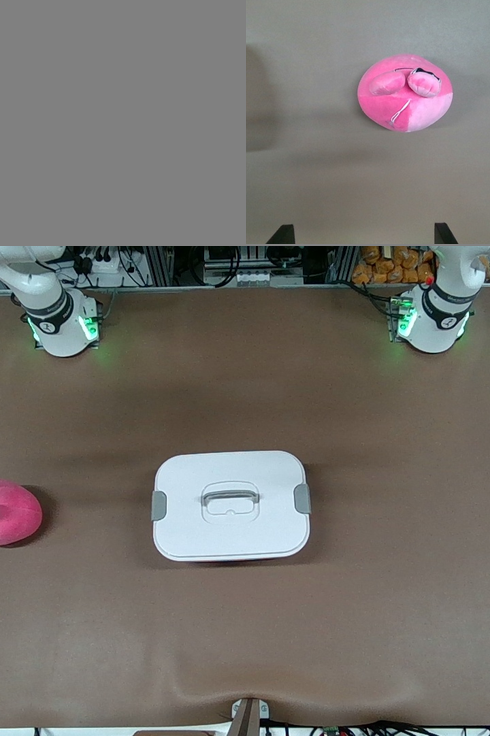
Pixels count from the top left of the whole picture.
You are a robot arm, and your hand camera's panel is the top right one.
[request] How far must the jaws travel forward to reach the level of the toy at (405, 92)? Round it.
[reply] 25 cm
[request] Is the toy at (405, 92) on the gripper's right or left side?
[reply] Right
